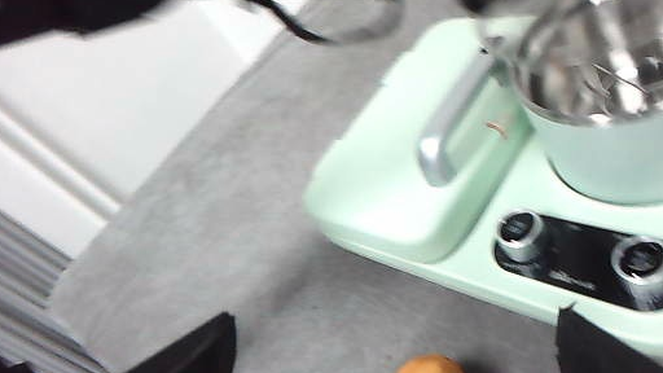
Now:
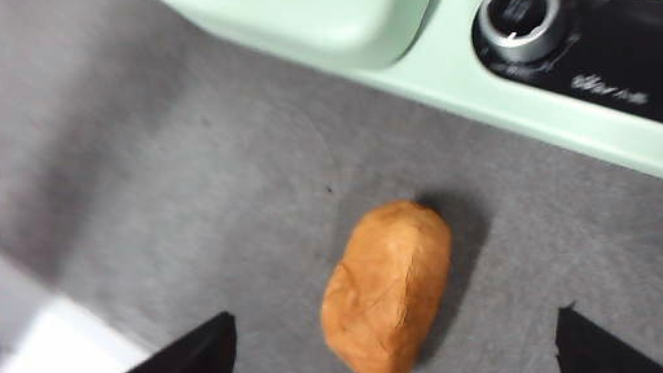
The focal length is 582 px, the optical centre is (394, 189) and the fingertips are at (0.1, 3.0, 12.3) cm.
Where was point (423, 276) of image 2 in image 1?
out of view
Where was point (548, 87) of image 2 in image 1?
[536, 277]
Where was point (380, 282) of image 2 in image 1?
out of view
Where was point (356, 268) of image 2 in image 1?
out of view
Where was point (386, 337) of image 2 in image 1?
out of view
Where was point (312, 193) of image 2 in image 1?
[377, 360]
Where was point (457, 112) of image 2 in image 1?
[480, 295]
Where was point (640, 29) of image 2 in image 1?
[591, 243]
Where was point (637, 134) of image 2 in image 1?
[589, 308]
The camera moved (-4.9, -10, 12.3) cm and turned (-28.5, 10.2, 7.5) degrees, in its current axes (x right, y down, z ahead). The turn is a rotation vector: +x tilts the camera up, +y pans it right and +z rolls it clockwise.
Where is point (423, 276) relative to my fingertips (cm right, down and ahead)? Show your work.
In image 1: out of view, so can't triangulate
Depth ~ 27.7 cm
Right of the camera = (x - centre x) * depth / focal length = (423 - 394) * 27.7 / 582 = 1.4 cm
Down from the camera = (y - centre y) * depth / focal length = (276 - 189) * 27.7 / 582 = 4.1 cm
Offset = (right, down, depth) - fingertips = (1.4, 4.1, 27.7) - (0.1, 3.0, 12.3) = (1.3, 1.1, 15.4) cm
Between the fingers? no
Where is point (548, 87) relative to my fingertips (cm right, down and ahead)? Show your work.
In image 1: (536, 277)
Lens distortion: small
With the camera's turn undone = (536, 277) rotated by (28.5, -10.2, -7.5) degrees = (424, -33)
Parallax in x = 424 - 548 = -124 px
Pixels from centre = 424 - 394 = 30 px
Depth = (focal length * move right - pixels from centre * move ahead) / parallax = (582 * (-4.9) - 30 * 12.3) / (-124) = (-2851.8 - 369) / (-124) = -3220.8 / (-124) = 26.0 cm
Right of the camera = (x - centre x) * depth / focal length = (548 - 394) * 26.0 / 582 = 6.9 cm
Down from the camera = (y - centre y) * depth / focal length = (87 - 189) * 26.0 / 582 = -4.6 cm
Offset = (right, down, depth) - fingertips = (6.9, -4.6, 26.0) - (0.1, 3.0, 12.3) = (6.8, -7.6, 13.7) cm
Between the fingers? no
